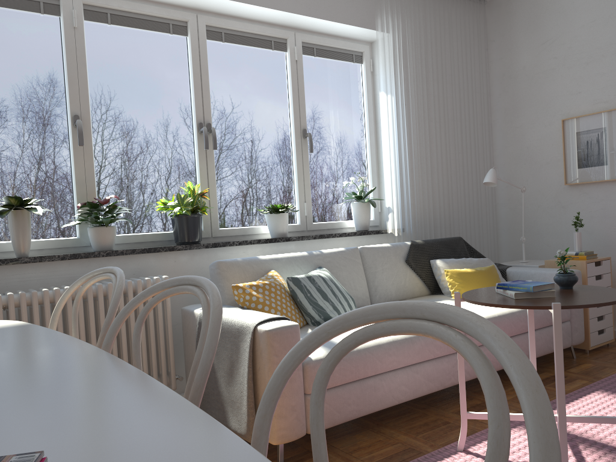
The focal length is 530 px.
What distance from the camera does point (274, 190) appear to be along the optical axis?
3.82m

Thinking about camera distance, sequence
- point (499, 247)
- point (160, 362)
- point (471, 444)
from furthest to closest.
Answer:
1. point (499, 247)
2. point (160, 362)
3. point (471, 444)

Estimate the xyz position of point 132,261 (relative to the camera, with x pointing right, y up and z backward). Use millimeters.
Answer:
(-985, -121, -2987)

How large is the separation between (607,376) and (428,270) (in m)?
1.25

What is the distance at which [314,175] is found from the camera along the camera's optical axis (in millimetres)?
4021

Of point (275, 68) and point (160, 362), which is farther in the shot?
point (275, 68)

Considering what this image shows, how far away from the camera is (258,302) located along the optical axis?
2.66m

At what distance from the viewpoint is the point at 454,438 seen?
242 centimetres

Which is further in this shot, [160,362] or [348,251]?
[348,251]

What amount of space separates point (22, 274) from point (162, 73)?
1497mm

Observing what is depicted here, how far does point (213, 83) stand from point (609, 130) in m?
2.91

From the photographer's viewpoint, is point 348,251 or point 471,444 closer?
point 471,444

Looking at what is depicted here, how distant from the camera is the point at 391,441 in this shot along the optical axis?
2430 millimetres

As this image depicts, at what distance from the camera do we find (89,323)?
2.65m

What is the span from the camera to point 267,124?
3.79 meters

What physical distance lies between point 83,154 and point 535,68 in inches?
142

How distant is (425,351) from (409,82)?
2.30 m

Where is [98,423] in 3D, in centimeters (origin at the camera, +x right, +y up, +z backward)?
(-27, -24, -69)

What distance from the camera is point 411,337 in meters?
2.65

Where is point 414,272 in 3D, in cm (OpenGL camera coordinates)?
(74, -22, -368)

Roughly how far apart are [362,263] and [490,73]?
2.45 m

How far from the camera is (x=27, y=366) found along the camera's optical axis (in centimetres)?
103

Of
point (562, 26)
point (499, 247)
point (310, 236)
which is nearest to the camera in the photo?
point (310, 236)
